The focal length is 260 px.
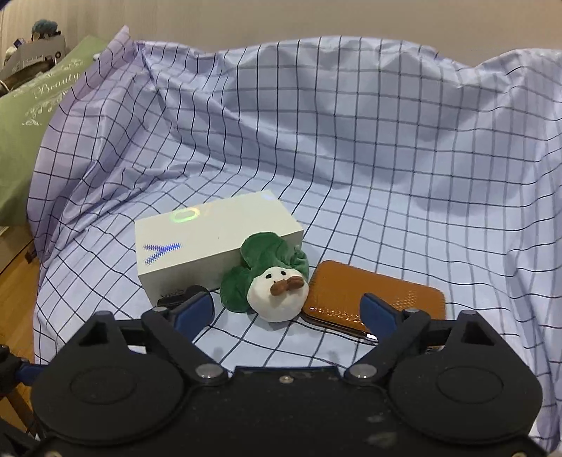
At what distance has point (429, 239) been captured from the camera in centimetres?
34.7

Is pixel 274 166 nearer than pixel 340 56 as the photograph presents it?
No

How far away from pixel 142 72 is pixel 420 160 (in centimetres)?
56.9

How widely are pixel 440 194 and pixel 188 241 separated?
373mm

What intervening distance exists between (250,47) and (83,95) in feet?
1.062

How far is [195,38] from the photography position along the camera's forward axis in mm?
414

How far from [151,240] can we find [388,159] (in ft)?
1.201

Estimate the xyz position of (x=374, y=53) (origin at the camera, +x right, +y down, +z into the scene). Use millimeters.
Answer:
(140, -289, 336)

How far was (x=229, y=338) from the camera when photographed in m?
0.216

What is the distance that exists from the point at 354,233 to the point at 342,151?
15.3 cm

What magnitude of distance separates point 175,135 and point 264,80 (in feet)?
0.678

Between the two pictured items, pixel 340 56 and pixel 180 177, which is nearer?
pixel 340 56

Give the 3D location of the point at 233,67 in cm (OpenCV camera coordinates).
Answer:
(-9.6, -29.1, 39.0)

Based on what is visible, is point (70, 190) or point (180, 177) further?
point (180, 177)

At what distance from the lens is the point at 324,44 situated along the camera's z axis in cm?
35.3

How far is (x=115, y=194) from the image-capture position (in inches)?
14.76

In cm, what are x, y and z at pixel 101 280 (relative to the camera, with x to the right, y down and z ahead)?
(-22.7, 5.8, 25.7)

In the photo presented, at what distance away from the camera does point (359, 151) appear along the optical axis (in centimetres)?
41.1

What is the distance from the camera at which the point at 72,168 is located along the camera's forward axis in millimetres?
301

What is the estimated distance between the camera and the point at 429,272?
29.6 cm

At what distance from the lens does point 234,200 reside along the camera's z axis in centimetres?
30.7
